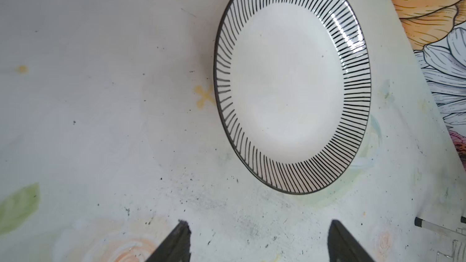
- To center the yellow cross at (206, 94) on the gripper's axis, what sideways and vertical motion is required?
(A) right by 5 centimeters / up by 2 centimeters
(B) right by 5 centimeters / down by 2 centimeters
(C) left by 5 centimeters / down by 2 centimeters
(D) left by 5 centimeters / up by 2 centimeters
- (D) left by 5 centimeters / up by 2 centimeters
- Find the gripper displacement, left-right and up-down in the camera view, that aligns it with the striped plate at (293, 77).
(A) right by 4 centimeters / up by 2 centimeters
(B) left by 4 centimeters / up by 2 centimeters
- (A) right by 4 centimeters / up by 2 centimeters
- What's the forward offset of the yellow cross at (206, 94) from the fingertips along the tool axis?
(A) 11 centimeters
(B) 7 centimeters
(C) 5 centimeters
(D) 17 centimeters
- (A) 11 centimeters
- How deep is the striped plate relative to the fingertips, in the gripper's pointing direction?
(A) 9 centimeters
(B) 16 centimeters
- (B) 16 centimeters
